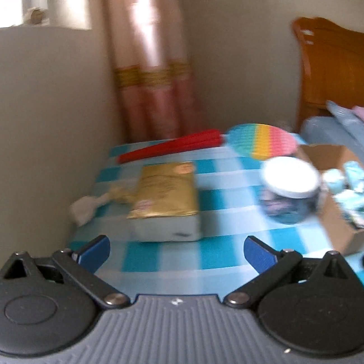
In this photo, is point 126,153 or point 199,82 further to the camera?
point 199,82

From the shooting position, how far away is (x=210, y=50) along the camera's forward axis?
1.00m

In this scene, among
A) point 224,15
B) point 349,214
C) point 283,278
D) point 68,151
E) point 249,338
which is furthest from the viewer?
point 224,15

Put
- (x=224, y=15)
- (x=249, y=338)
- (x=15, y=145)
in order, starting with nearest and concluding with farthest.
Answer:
1. (x=249, y=338)
2. (x=15, y=145)
3. (x=224, y=15)

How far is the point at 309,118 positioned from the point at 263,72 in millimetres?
384

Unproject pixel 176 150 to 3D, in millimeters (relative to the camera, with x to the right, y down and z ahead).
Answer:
(-15, -80, 525)

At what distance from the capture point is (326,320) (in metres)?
0.04

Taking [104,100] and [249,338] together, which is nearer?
[249,338]

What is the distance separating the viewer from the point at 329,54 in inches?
32.20

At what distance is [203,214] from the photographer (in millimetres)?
349

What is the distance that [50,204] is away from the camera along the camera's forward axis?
0.930 ft

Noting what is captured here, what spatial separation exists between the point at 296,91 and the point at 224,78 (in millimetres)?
483

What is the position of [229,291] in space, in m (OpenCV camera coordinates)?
(0.062, 0.138, 0.234)

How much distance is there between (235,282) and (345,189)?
27.6cm

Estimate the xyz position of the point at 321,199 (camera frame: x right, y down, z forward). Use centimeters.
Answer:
(23.2, 2.7, 29.0)

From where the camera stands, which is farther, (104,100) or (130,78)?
(130,78)

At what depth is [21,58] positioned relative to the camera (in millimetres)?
193

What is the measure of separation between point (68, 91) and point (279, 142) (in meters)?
0.52

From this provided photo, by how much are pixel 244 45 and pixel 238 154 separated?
2.908 ft

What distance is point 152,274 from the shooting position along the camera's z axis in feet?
0.87

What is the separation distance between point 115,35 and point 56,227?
0.59 meters

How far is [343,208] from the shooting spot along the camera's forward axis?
0.28 metres

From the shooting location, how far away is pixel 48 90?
27.6 centimetres
